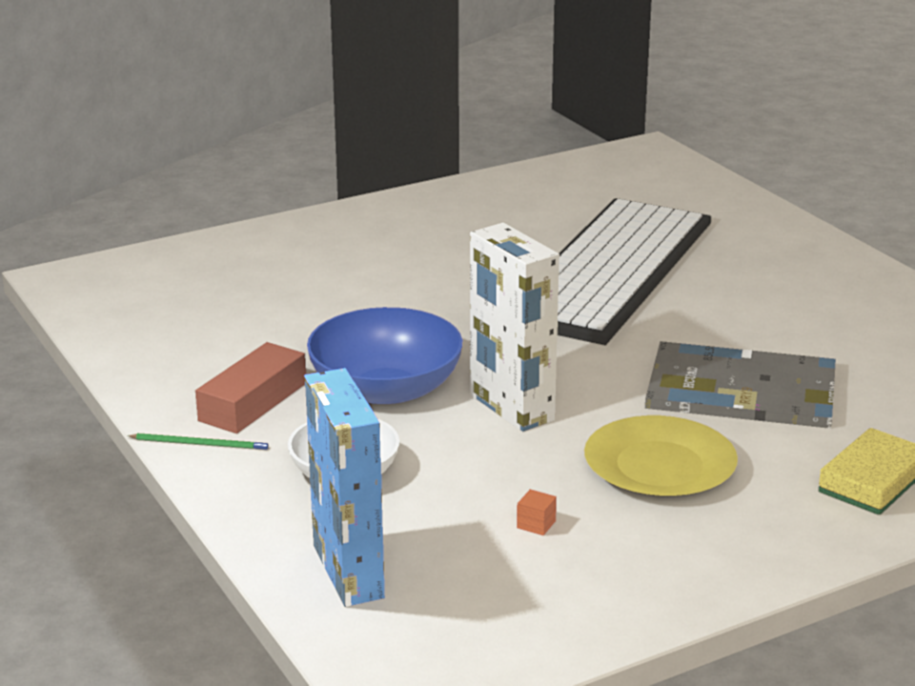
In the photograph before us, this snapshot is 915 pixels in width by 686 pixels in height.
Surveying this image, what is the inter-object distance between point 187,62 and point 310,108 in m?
0.53

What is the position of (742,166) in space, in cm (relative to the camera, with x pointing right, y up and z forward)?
(77.0, 47.7, 462.7)

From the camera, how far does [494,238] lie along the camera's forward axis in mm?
1660

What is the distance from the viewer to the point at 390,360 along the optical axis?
71.49 inches

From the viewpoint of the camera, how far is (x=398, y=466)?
1.64 meters

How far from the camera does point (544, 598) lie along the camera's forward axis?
1.45 m

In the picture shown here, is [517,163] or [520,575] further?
[517,163]

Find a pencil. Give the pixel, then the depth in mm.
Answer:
(200, 441), 1672 mm

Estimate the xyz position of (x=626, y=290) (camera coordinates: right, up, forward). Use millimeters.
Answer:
(191, 60, 1939)

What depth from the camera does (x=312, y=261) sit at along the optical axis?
204.8cm

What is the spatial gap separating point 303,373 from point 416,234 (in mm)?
395

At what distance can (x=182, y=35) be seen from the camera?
4.55 meters

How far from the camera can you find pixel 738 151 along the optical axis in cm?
471.9

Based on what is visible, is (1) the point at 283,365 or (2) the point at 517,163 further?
(2) the point at 517,163

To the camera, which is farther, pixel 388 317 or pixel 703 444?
pixel 388 317

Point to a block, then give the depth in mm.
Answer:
[536, 512], 1529 mm

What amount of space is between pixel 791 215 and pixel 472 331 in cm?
61.8

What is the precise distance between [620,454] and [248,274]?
1.888ft

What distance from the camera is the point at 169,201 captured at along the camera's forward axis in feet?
14.52
